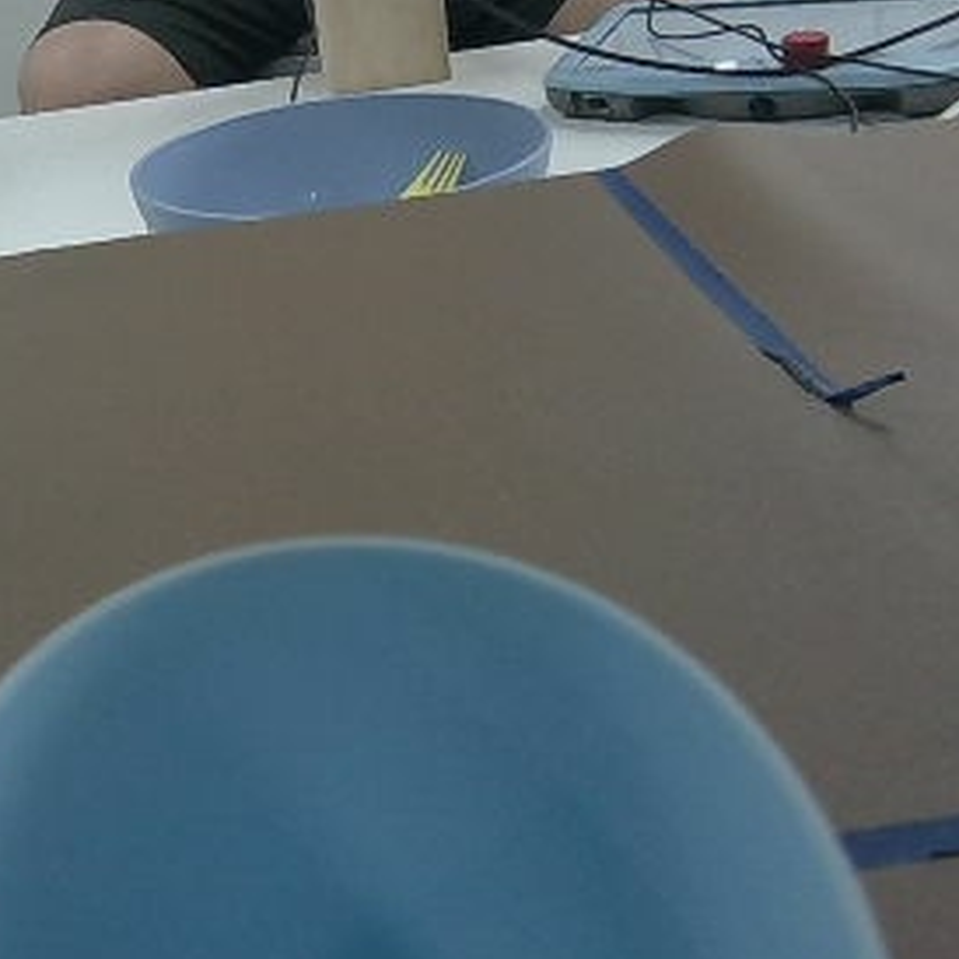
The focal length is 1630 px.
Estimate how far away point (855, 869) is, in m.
0.281
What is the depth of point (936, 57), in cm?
99.9
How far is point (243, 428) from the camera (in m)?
0.479
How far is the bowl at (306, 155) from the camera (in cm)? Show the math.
Actual size ≈ 19.6 cm
Edges: (131, 182), (543, 123)
Size in pixels = √((543 - 131)² + (182 - 123)²) = 416 px
Distance from the camera = focal length · actual size / size in pixels = 1630 · 19.6 / 416 = 76.8 cm
